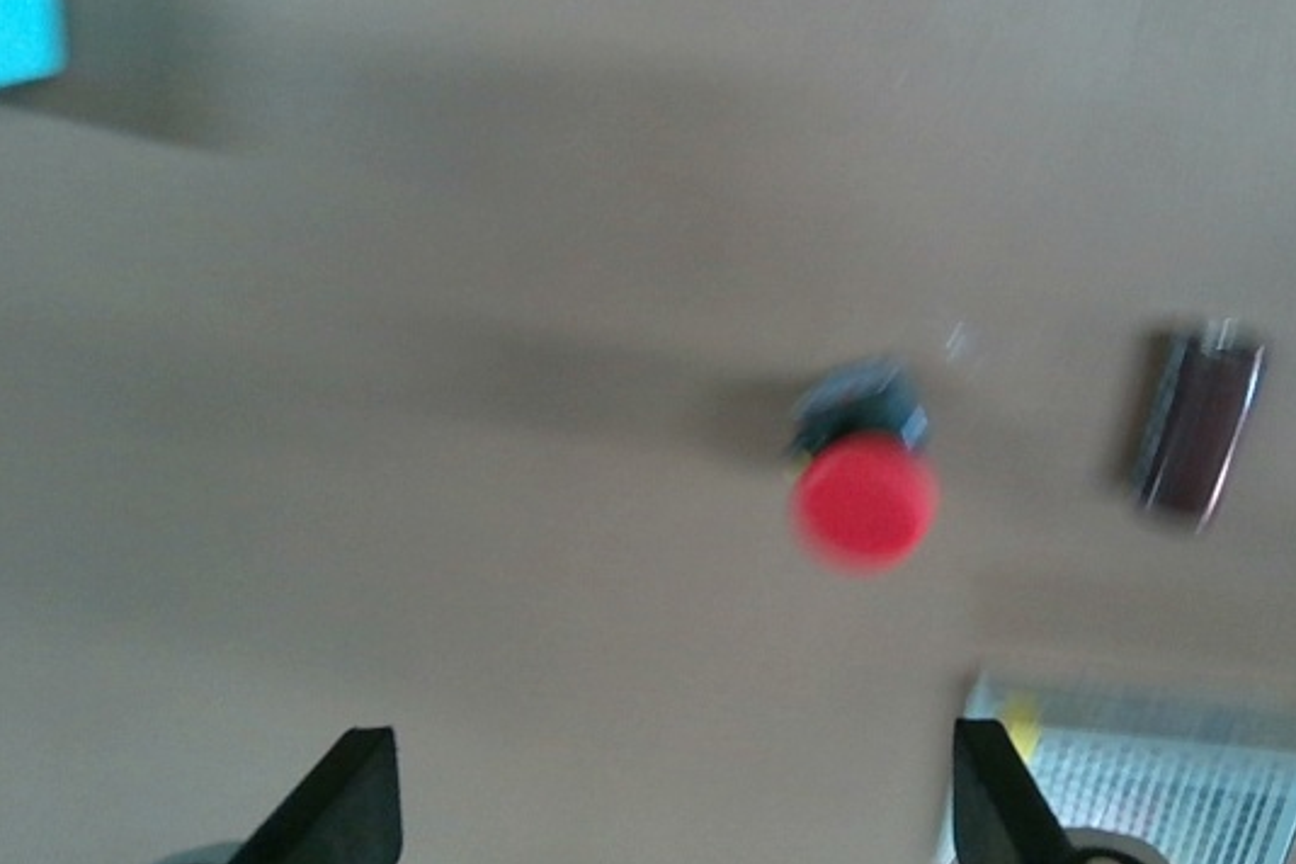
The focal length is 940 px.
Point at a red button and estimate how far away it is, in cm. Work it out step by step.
Pixel: (865, 501)
Endpoints: (816, 552), (914, 454)
Size in the image = sqrt((914 - 816)^2 + (552 - 454)^2) = 139 px
Actual size: about 4.0 cm
Depth = focal length * actual size / size in the image = 940 * 4.0 / 139 = 27.1 cm
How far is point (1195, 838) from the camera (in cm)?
34.7
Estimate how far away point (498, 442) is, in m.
0.351
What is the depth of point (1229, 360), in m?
0.298
